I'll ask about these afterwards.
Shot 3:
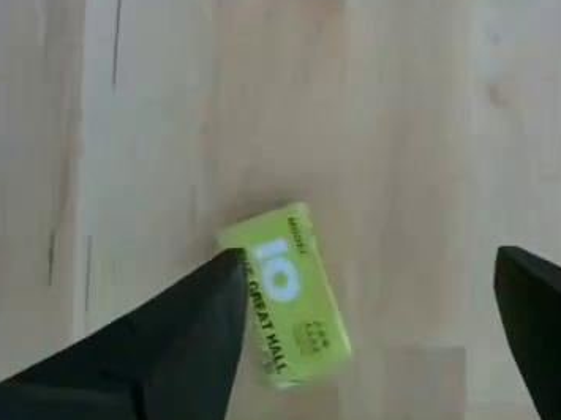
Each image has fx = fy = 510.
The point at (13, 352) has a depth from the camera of 184 mm.
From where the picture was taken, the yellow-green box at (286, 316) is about 163 mm away.
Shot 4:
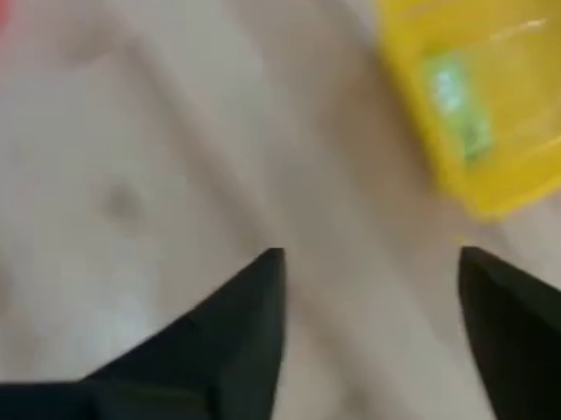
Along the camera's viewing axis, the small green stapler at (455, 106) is 243 mm out.
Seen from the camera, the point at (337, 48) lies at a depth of 255 mm.
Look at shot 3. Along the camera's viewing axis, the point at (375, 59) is 176 mm out.
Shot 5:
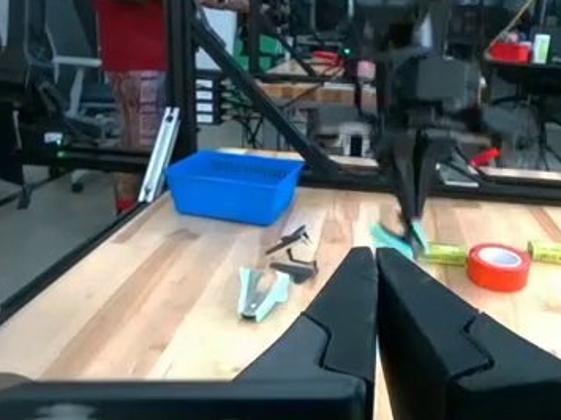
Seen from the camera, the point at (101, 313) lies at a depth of 456 mm.
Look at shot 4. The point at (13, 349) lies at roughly 239 mm from the camera.
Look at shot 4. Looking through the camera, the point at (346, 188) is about 251 mm away.
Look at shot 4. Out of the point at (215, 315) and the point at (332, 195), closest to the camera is the point at (215, 315).
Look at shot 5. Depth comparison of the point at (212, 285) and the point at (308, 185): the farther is the point at (308, 185).
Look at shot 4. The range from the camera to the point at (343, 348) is 246 mm.
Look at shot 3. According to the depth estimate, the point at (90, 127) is 181 mm from the camera.
